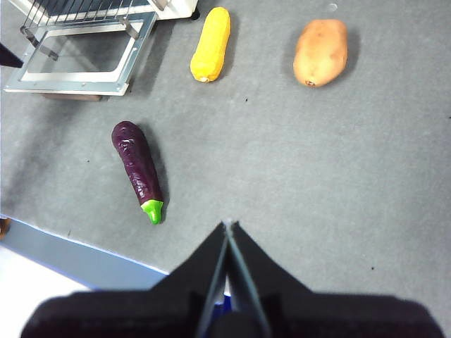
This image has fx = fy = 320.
- Is the eggplant's pixel x-coordinate less than half the image width?
- yes
- If the yellow corn cob slid into the eggplant, which way would the eggplant get knocked from the camera's view, right or left?
- left
- If a person described the yellow corn cob as being to the left of the potato here, did they make an error?
- no
- To move the potato farther from the frame's centre, would a left or right pan of the camera help?
- left
